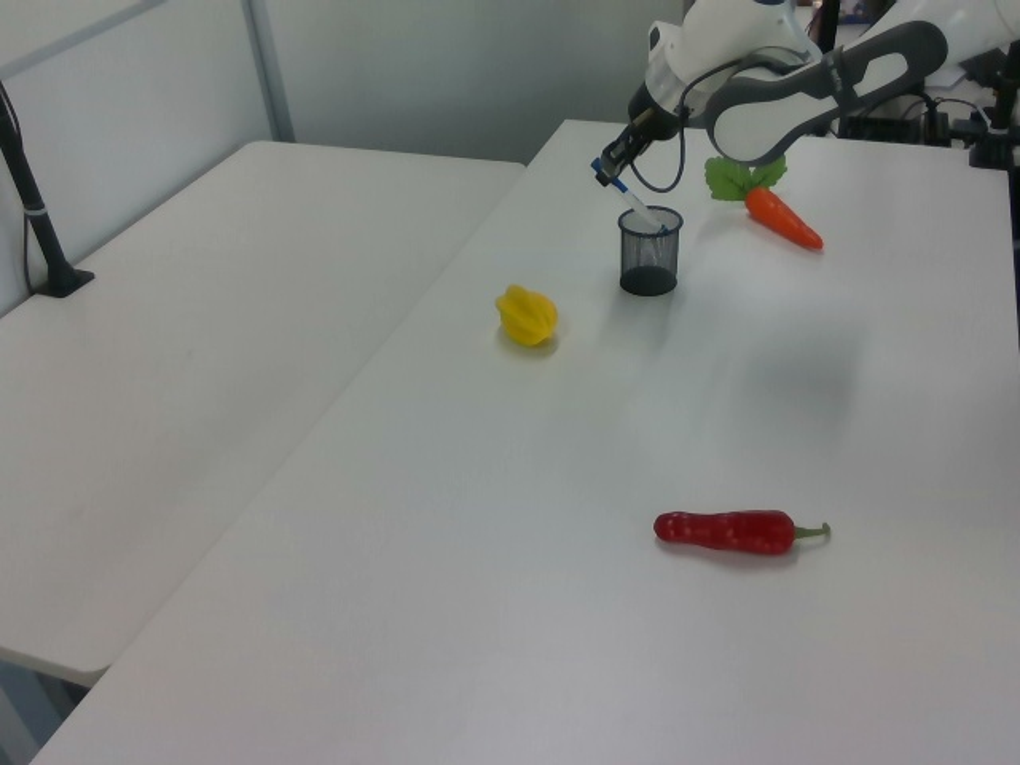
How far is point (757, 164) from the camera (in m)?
1.094
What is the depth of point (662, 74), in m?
1.156
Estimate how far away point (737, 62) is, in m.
1.110
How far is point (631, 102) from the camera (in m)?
1.229
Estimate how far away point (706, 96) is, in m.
1.157
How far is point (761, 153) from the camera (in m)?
1.060
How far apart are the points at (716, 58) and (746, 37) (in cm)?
4.1
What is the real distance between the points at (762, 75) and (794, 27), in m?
0.079
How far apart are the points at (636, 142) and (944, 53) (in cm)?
39.8
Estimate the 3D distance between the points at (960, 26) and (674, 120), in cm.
35.6
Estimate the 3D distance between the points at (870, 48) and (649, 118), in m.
0.313
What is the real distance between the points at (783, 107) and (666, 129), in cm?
21.9
